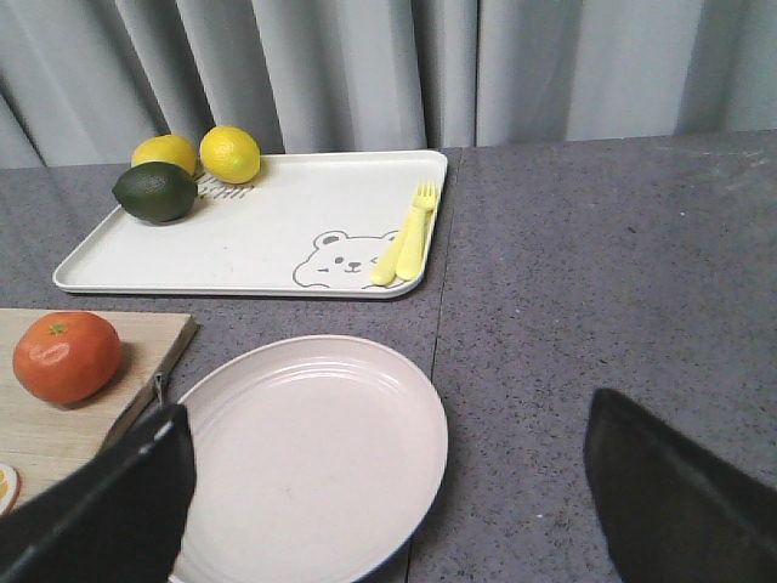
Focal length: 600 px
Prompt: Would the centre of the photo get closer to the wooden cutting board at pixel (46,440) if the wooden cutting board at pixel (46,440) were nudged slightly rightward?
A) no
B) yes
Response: B

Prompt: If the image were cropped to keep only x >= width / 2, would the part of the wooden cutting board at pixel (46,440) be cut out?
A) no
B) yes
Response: B

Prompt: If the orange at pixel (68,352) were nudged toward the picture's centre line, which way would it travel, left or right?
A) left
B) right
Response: B

